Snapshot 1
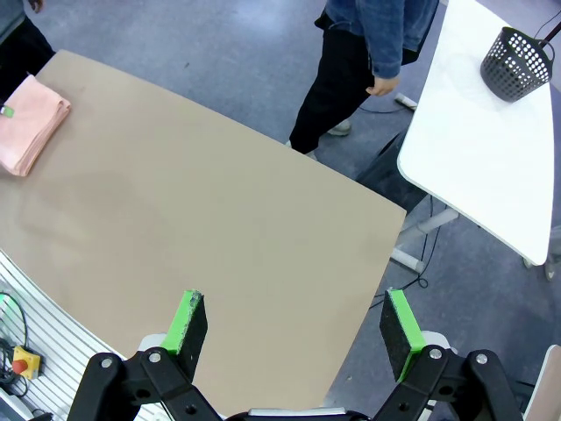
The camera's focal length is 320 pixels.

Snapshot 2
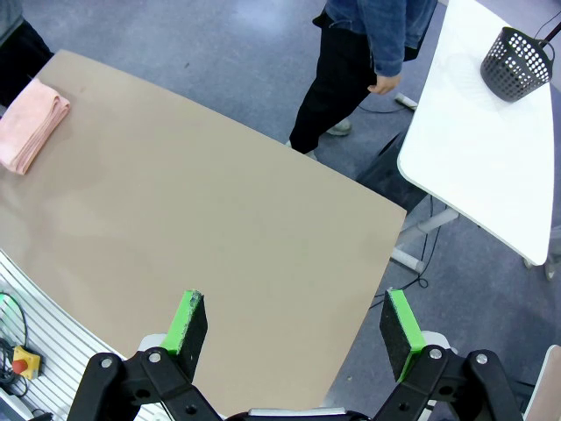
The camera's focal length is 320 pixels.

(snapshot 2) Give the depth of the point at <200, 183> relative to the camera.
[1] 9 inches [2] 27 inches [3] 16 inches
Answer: [2] 27 inches
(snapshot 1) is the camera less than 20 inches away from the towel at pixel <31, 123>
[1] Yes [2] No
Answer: [2] No
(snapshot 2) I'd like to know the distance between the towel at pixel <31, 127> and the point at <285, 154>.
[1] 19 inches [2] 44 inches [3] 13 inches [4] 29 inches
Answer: [4] 29 inches
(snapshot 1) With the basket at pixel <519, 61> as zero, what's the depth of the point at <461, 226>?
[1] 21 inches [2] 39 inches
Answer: [2] 39 inches
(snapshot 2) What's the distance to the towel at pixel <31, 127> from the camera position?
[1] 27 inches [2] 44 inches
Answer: [1] 27 inches
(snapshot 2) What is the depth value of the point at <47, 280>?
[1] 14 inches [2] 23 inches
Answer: [2] 23 inches
